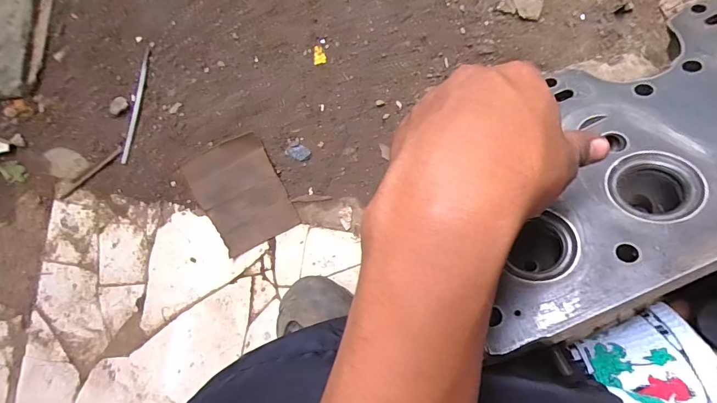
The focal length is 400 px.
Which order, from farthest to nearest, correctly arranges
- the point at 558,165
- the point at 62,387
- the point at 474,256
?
the point at 62,387
the point at 558,165
the point at 474,256

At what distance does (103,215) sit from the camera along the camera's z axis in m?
0.365

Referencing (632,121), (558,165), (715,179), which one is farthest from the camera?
(632,121)

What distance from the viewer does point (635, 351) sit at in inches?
13.24

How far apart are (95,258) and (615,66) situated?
509 mm

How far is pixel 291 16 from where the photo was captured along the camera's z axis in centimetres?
37.4

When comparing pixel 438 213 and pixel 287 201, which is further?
pixel 287 201

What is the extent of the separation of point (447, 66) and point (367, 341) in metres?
0.308

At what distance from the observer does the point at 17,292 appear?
36.3 cm

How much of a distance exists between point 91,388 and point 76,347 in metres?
0.041

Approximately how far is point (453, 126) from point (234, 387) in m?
0.181

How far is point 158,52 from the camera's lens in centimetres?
36.7

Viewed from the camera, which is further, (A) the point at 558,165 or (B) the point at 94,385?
(B) the point at 94,385

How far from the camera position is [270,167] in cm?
37.1

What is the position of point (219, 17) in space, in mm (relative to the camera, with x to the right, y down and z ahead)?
(-128, -170, 369)

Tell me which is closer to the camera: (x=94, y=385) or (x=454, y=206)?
(x=454, y=206)

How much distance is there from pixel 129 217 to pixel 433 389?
1.092ft

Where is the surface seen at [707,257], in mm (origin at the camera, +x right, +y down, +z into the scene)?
(194, 31, 222)

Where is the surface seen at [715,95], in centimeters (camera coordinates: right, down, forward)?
(24.1, -7.1, 27.0)

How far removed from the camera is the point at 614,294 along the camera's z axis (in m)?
0.227

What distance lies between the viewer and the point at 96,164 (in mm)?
363

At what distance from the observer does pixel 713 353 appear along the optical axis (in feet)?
0.987

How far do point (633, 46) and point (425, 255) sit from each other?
0.377m
